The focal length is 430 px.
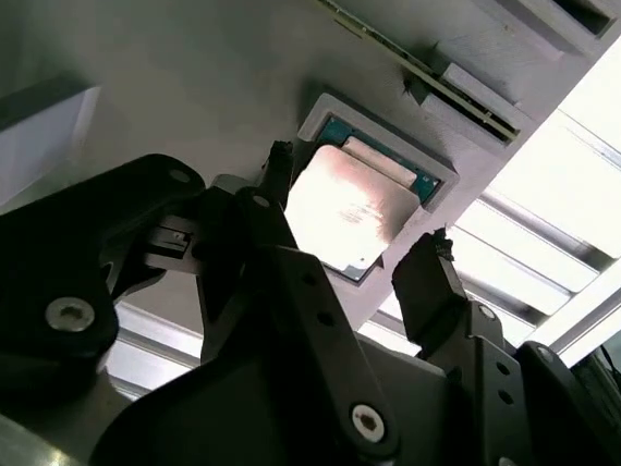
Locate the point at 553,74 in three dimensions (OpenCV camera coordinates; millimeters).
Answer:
(82, -54, 144)

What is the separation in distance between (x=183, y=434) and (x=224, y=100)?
0.405 ft

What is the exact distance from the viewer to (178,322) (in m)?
0.21

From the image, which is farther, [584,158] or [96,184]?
[584,158]

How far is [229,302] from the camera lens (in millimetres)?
101

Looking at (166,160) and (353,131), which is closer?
(166,160)

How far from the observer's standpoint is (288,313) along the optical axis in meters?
0.08

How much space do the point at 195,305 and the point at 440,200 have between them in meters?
0.12

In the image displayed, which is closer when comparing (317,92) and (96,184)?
(96,184)

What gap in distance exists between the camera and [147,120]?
16.0cm

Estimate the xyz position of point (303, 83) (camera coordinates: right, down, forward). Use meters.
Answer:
(-0.002, -0.052, 0.150)

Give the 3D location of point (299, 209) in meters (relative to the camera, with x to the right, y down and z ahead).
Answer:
(-0.004, -0.009, 0.161)

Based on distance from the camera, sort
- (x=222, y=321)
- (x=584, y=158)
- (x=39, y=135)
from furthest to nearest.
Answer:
(x=584, y=158), (x=39, y=135), (x=222, y=321)

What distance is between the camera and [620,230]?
0.18m

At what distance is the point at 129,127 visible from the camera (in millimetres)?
161

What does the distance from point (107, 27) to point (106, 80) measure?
0.02 m

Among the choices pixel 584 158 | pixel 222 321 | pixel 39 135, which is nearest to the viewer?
pixel 222 321

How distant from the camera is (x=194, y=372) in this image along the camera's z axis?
6.8 centimetres

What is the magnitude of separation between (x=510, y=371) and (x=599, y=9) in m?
0.10

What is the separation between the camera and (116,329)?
6.5 cm

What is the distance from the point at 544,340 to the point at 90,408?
0.720ft

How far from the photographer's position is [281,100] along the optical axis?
0.15 m
